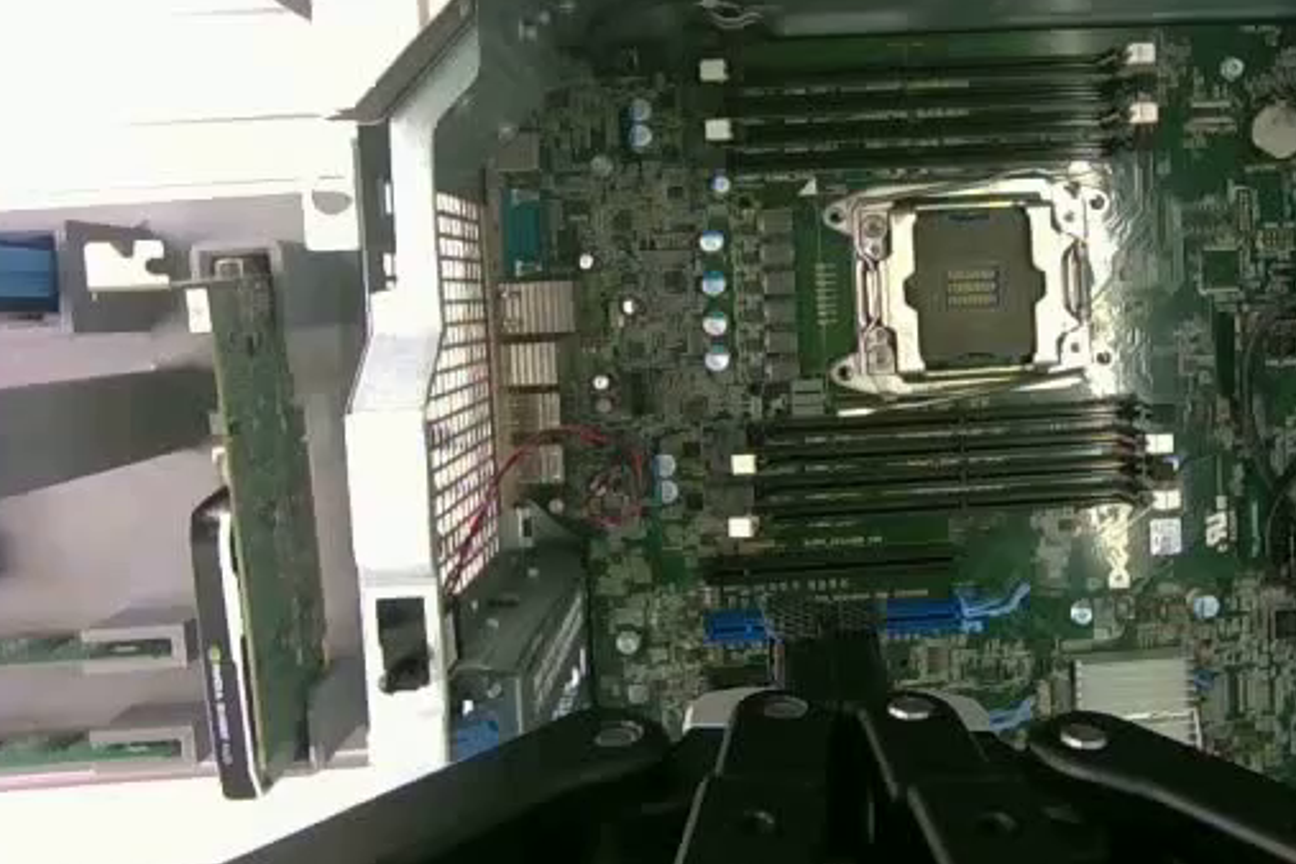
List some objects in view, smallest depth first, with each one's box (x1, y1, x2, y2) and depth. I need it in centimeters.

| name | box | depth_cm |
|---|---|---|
| blue plastic part | [450, 711, 504, 762] | 24.1 |
| green circuit board | [207, 266, 325, 777] | 31.3 |
| blue plastic part | [501, 187, 547, 279] | 34.8 |
| blue plastic part | [961, 583, 1030, 619] | 35.5 |

